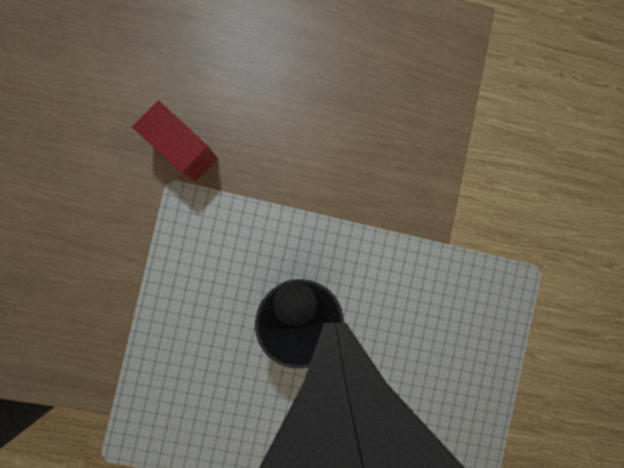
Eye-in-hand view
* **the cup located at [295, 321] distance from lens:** 41.0 centimeters
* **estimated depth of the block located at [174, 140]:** 34.4 centimeters
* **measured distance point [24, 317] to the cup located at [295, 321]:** 29.6 centimeters
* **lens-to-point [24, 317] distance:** 38.6 centimeters
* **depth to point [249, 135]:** 40.9 centimeters
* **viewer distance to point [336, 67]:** 41.9 centimeters
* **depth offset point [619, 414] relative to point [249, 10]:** 73.5 centimeters
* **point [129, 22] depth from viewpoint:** 39.7 centimeters
